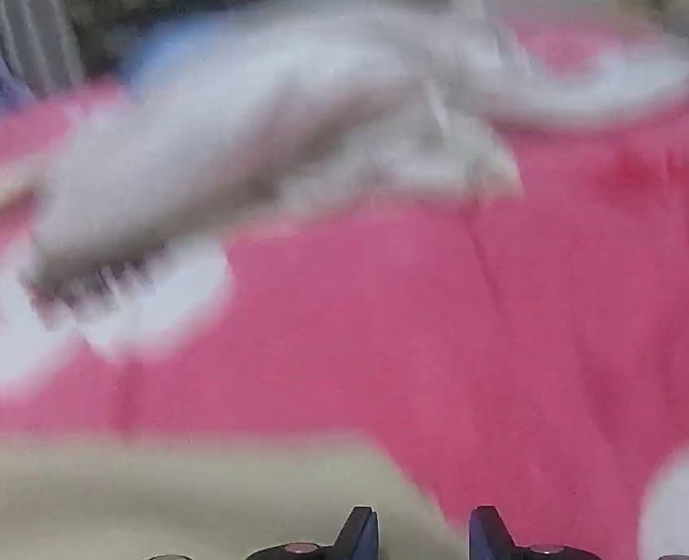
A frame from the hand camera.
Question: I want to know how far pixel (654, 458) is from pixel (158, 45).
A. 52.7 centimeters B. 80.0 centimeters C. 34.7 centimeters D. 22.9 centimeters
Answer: A

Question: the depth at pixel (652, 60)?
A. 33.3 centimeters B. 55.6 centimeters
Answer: B

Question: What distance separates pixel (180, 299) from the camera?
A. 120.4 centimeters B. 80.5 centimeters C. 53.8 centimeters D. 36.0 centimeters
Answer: D

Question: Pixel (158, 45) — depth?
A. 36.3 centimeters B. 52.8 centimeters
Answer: B

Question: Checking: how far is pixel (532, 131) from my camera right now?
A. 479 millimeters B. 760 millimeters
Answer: A

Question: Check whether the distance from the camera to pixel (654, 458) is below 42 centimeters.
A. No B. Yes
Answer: B

